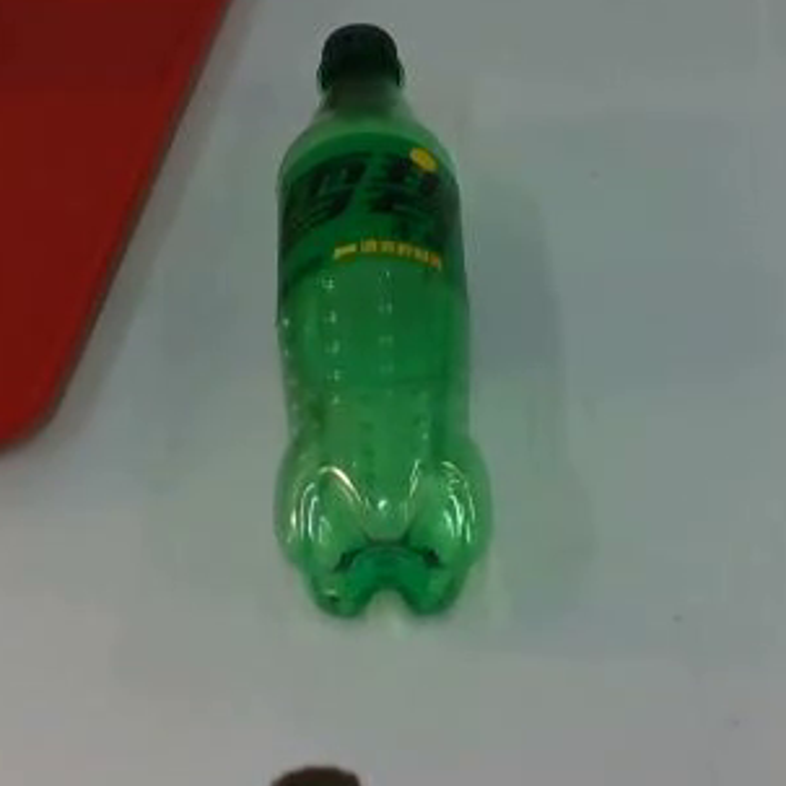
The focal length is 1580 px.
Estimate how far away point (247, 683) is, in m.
0.450
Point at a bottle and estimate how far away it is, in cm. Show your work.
Position in the image: (382, 494)
Opposite edges: (278, 321), (468, 321)
Apparent size = 468 - 278 = 190 px
Real size ≈ 5.8 cm
Depth = focal length × real size / apparent size = 1580 × 5.8 / 190 = 48.2 cm
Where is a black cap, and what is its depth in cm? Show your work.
Position in the image: (361, 47)
Opposite edges: (323, 58), (396, 53)
Apparent size = √((396 - 323)² + (58 - 53)²) = 73 px
Real size ≈ 2.6 cm
Depth = focal length × real size / apparent size = 1580 × 2.6 / 73 = 56.3 cm
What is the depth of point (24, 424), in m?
0.507
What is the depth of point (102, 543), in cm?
48.4
